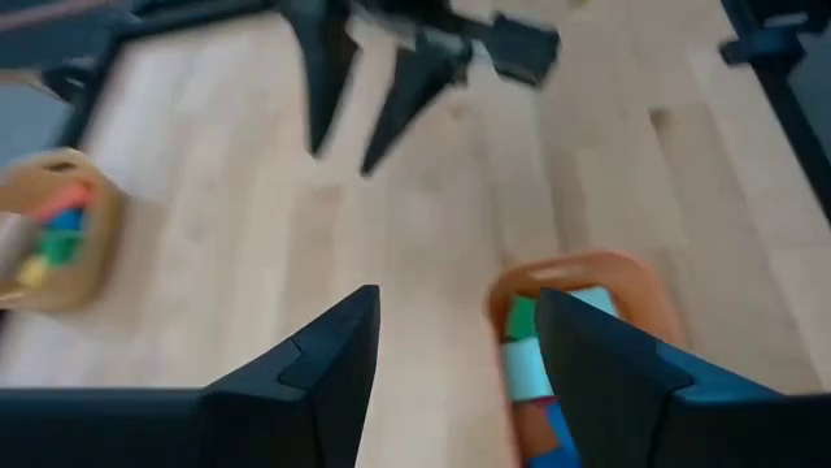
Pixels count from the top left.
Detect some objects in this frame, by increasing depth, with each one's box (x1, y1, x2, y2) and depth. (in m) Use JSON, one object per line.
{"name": "light blue block", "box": [502, 338, 553, 402], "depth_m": 0.268}
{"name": "orange plastic bin", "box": [487, 251, 686, 467], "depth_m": 0.269}
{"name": "green block", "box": [506, 296, 538, 341], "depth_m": 0.285}
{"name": "green block", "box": [38, 230, 83, 266], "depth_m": 0.370}
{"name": "yellow block", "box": [16, 255, 49, 289], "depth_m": 0.386}
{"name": "blue block", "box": [44, 209, 83, 231], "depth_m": 0.413}
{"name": "red block", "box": [27, 182, 92, 224], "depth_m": 0.428}
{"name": "tan basket", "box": [0, 148, 125, 311], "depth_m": 0.429}

